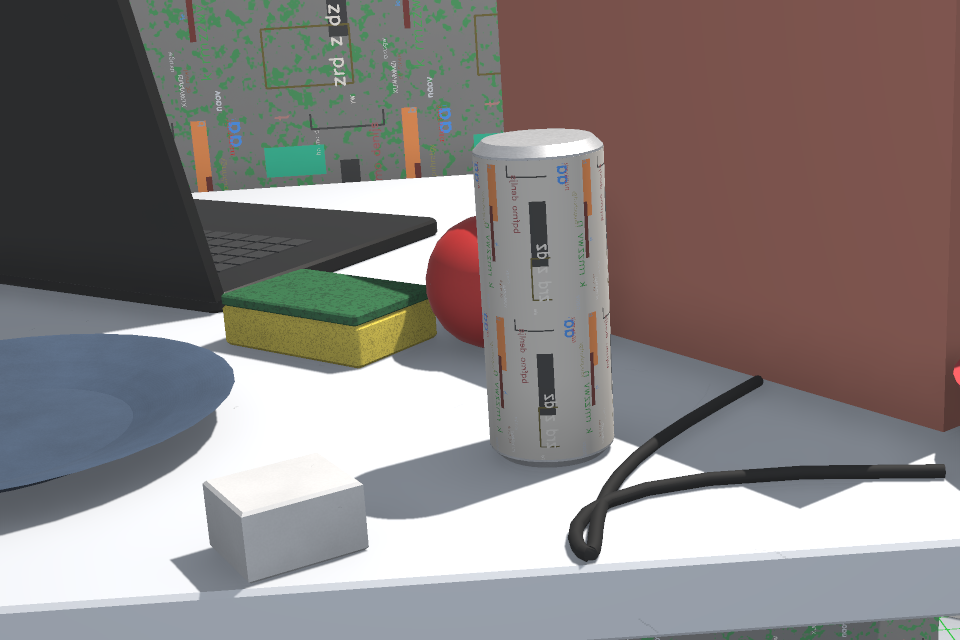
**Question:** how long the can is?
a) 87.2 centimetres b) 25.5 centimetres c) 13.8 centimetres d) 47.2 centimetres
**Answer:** c

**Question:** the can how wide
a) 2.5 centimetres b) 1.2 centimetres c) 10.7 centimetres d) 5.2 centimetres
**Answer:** d

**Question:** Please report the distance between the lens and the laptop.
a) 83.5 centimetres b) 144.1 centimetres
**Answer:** a

